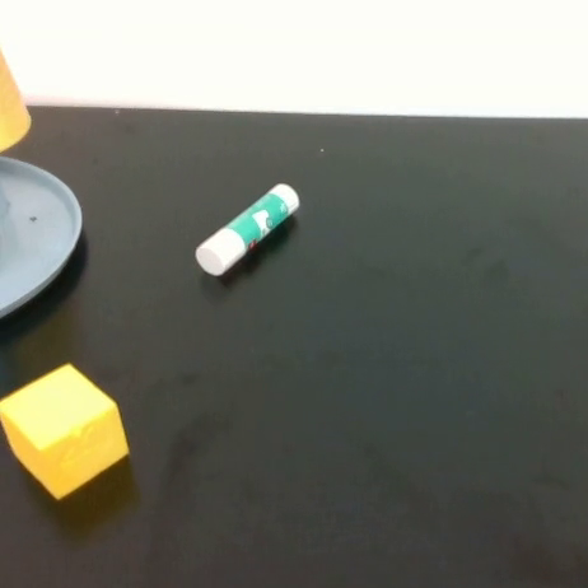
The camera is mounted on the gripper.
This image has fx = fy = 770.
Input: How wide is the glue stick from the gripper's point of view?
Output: 1.8 centimetres
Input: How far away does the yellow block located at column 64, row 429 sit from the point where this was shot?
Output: 30.4 centimetres
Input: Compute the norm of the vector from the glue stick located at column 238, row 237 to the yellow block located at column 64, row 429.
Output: 16.0 centimetres
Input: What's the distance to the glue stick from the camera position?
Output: 43.3 centimetres
